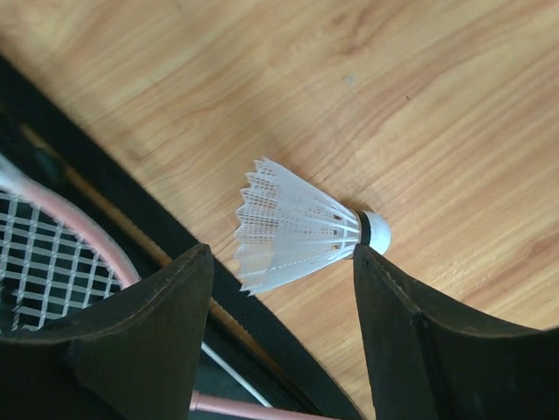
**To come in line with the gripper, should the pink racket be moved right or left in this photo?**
right

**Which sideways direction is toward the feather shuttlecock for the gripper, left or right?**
right

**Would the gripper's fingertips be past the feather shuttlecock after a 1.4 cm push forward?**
No.

